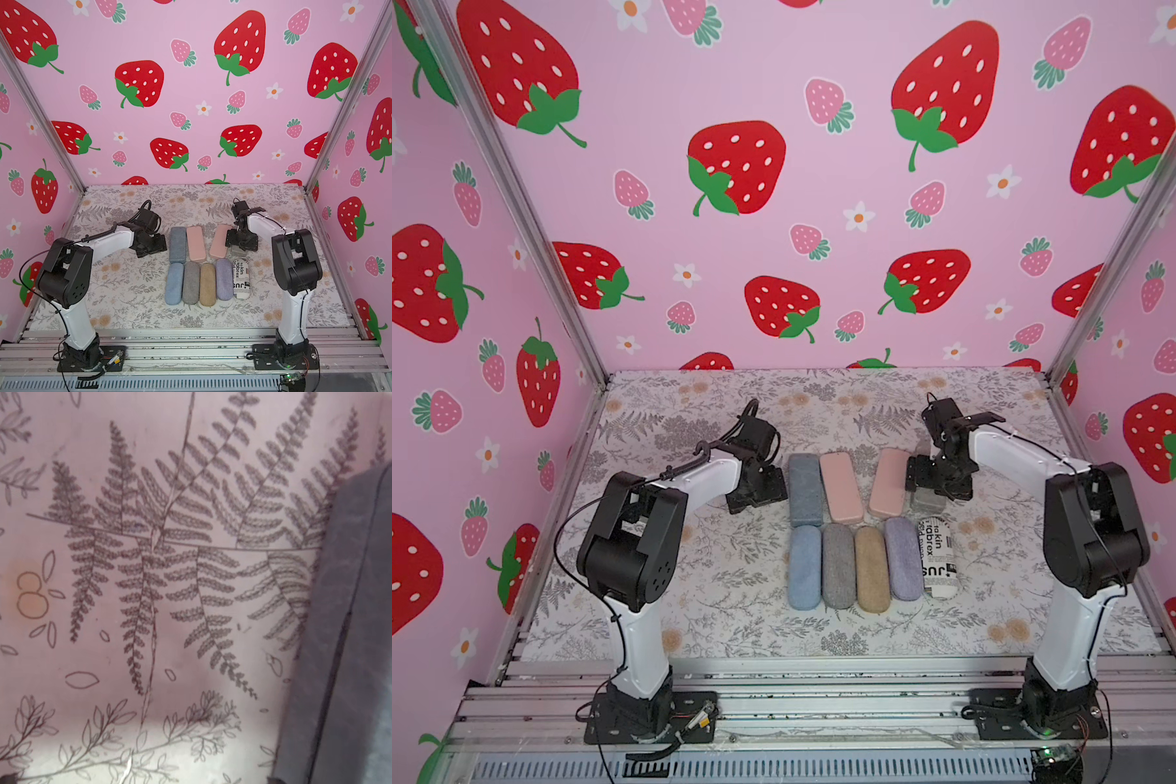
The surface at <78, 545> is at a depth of 3.6 inches.
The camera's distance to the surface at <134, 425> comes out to 3.7 inches.
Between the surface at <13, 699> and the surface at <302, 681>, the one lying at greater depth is the surface at <302, 681>.
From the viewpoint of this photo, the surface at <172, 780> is 4.4 inches away.
